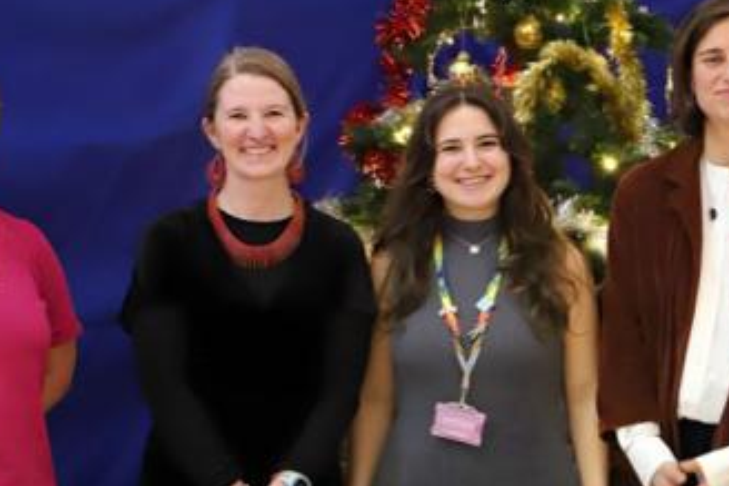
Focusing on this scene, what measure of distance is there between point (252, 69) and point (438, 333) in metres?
0.59

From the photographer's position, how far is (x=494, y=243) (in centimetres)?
299

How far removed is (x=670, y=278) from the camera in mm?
2829

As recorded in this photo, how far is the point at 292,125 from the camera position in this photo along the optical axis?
9.73ft

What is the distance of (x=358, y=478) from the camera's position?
9.84 ft

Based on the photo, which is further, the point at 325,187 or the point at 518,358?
the point at 325,187

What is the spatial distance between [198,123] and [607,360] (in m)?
1.48

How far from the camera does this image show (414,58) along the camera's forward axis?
3703 mm

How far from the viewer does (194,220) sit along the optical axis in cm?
294

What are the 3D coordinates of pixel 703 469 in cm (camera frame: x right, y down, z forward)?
(58, 39, 270)

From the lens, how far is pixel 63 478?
3.79 meters

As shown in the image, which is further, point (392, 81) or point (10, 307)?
point (392, 81)

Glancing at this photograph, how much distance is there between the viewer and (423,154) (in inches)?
119

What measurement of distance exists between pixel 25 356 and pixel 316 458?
0.55 metres

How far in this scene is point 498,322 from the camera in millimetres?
2913

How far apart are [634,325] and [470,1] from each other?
1.08 m

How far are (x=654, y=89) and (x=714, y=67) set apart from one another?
1.17 m

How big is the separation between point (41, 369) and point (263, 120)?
61cm

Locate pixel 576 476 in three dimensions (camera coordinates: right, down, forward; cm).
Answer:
(39, 43, 292)

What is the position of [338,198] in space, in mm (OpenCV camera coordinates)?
(-58, -102, 3737)

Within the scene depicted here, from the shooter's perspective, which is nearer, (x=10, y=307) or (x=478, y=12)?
(x=10, y=307)
